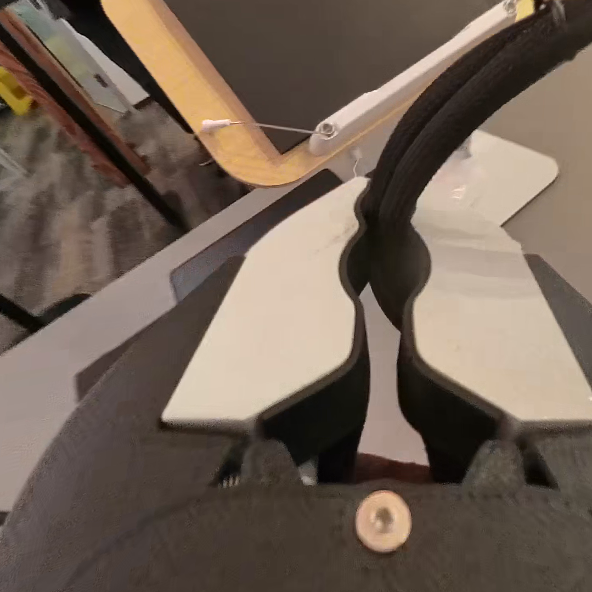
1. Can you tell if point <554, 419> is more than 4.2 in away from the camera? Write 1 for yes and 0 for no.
0
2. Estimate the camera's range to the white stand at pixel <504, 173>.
17.1 in.
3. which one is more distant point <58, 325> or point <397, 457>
Point <58, 325>.
